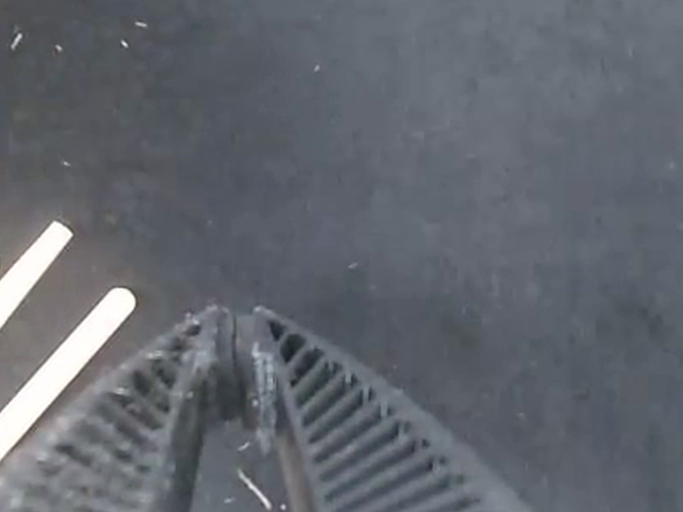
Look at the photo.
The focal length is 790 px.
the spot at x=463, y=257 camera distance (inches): 6.8
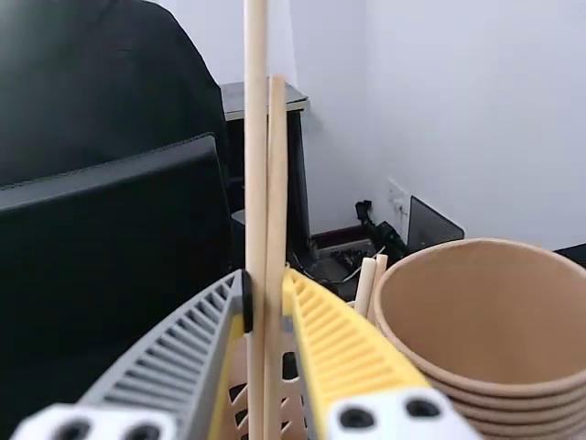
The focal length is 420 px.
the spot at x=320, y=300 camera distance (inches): 4.5
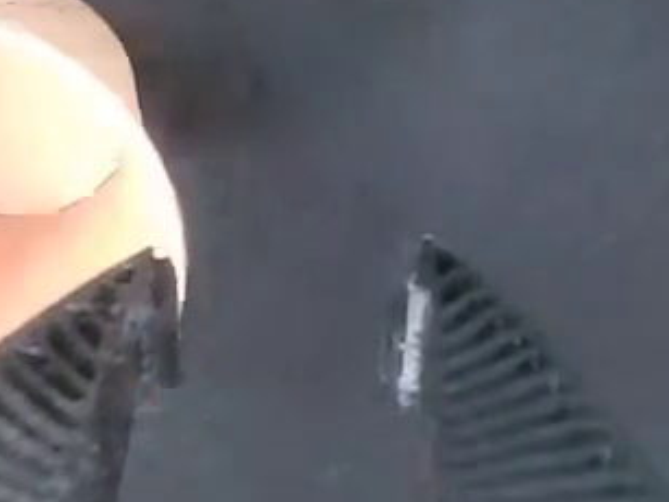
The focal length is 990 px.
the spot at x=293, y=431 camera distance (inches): 10.4
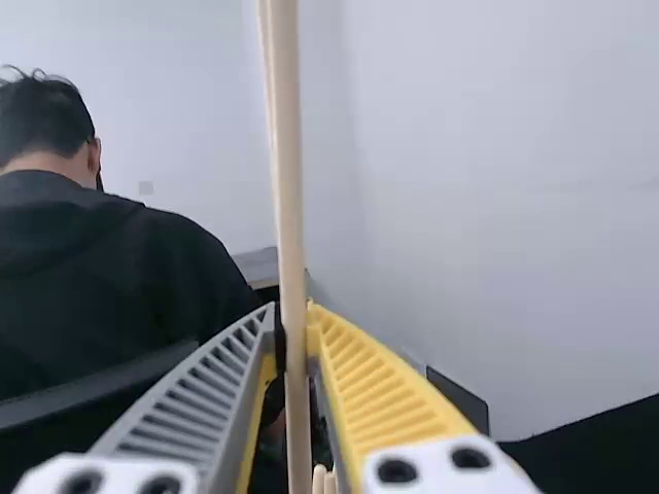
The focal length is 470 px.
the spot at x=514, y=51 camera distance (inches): 31.6
